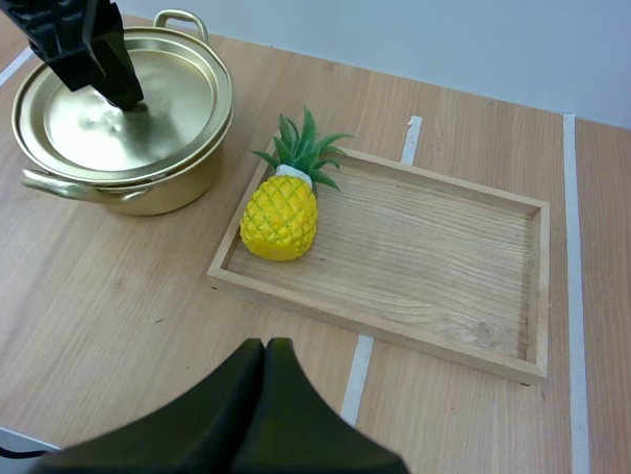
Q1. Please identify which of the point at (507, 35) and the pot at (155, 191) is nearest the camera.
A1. That's the pot at (155, 191).

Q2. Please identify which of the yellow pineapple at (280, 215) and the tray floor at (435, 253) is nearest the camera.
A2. That's the yellow pineapple.

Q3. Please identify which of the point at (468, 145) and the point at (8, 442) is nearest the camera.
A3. That's the point at (8, 442).

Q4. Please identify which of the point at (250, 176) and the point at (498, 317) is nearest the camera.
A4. That's the point at (498, 317).

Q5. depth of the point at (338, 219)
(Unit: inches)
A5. Roughly 14.3 in from the viewpoint.

